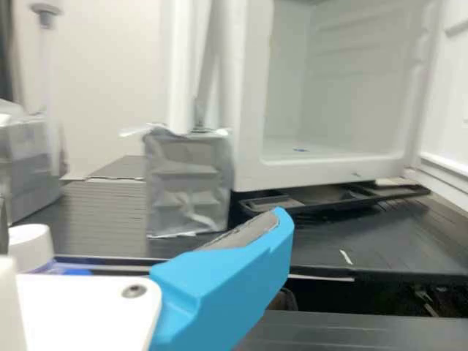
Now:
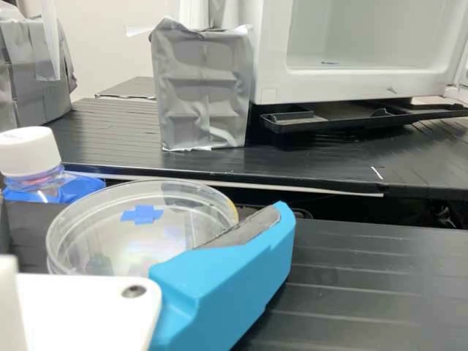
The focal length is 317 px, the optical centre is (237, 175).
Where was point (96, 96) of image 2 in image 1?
[85, 178]
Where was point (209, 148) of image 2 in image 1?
[193, 234]
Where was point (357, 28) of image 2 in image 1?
[324, 117]
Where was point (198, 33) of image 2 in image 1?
[185, 136]
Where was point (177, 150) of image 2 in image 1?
[162, 237]
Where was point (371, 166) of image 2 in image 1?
[340, 250]
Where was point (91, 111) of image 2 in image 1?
[80, 196]
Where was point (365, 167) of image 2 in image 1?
[336, 250]
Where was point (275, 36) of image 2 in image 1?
[250, 135]
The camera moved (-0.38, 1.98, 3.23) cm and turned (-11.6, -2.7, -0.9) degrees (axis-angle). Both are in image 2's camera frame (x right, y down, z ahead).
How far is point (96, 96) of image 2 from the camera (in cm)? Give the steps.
Match in image 1: (85, 178)
Lens distortion: small
With the camera's turn undone = (85, 178) rotated by (11.6, 2.7, 0.9) degrees = (101, 111)
Disparity in y = 111 − 96 = 15 px
Pixels from centre = 111 − 175 = -64 px
Depth = (focal length × move down − pixels from centre × move ahead) / disparity = (317 × 1.98 − (-64) × 3.23) / 15 = (627.66 − (-206.72)) / 15 = 834.38 / 15 = 55.6 cm
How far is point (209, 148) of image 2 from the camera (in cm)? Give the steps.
Match in image 1: (193, 234)
Lens distortion: small
With the camera's turn undone = (193, 234) rotated by (11.6, 2.7, 0.9) degrees = (208, 168)
Disparity in y = 168 − 148 = 20 px
Pixels from centre = 168 − 175 = -7 px
Depth = (focal length × move down − pixels from centre × move ahead) / disparity = (317 × 1.98 − (-7) × 3.23) / 20 = (627.66 − (-22.61)) / 20 = 650.27 / 20 = 32.5 cm
